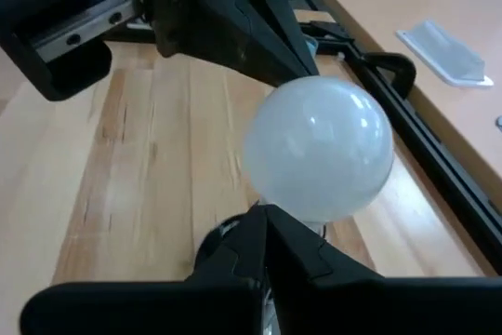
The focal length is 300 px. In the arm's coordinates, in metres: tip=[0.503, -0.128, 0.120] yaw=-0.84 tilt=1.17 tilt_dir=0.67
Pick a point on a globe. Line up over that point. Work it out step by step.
Globe: pixel (317, 149)
Spot straight below the gripper: (230, 327)
Gap right in the picture ≈ 0.015 m
Gap up in the picture ≈ 0.020 m
Picture right, in the arm's axes = (cos(yaw), sin(yaw)) = (cos(-0.84), sin(-0.84)) = (0.667, -0.745)
Picture up, in the arm's axes = (-sin(yaw), cos(yaw)) = (0.745, 0.667)
Move = gap right × picture right + gap up × picture up = 0.015 × (0.667, -0.745) + 0.020 × (0.745, 0.667) = (0.025, 0.002) m
New position = tip + move = (0.503, -0.128) + (0.025, 0.002) = (0.528, -0.126) m
Distance to move = √(0.025² + 0.002²) = 0.025 m
Lined up before moving (within 0.02 m)? 0.025 ≥ 0.02, so no
